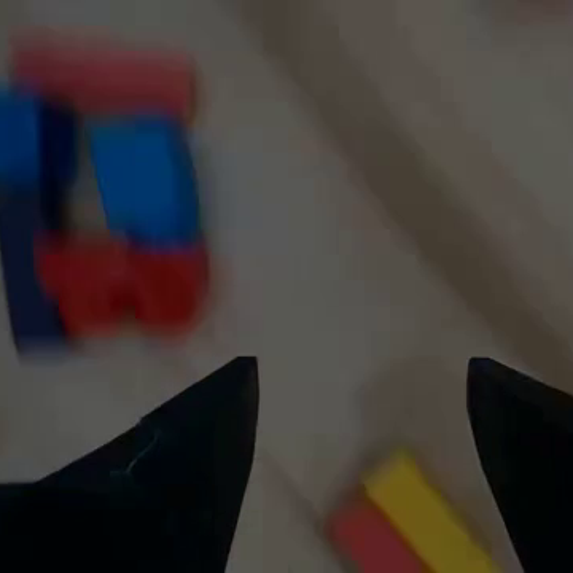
Looking through the wrist camera, do I go up or down to face the red block seen at (110, 80) head-on? Up
How far must you still advance to be level with the long yellow block seen at (411, 502)? About 0.088 meters
Does reaching the long yellow block seen at (411, 502) mean moving the hand left or right? Right
